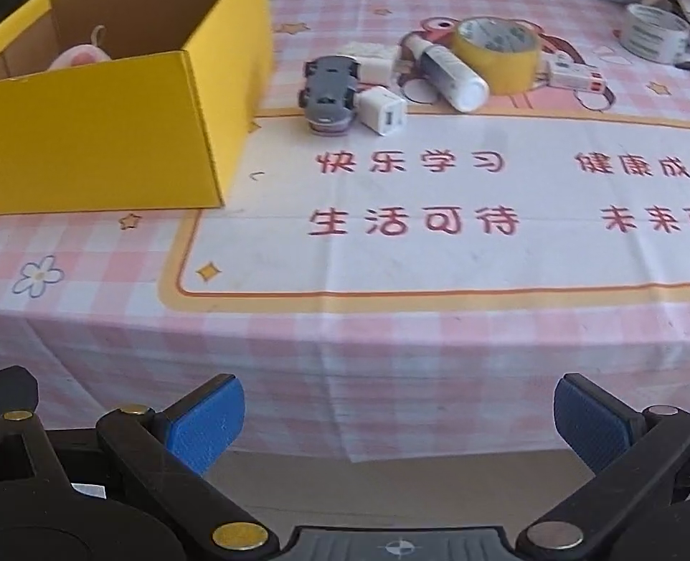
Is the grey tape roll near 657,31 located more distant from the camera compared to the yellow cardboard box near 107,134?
yes

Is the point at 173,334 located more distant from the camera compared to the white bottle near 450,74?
no

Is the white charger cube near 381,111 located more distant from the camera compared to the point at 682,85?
no

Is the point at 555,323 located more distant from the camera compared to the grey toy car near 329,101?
no

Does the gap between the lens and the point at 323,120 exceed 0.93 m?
no

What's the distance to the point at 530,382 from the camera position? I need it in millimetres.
298

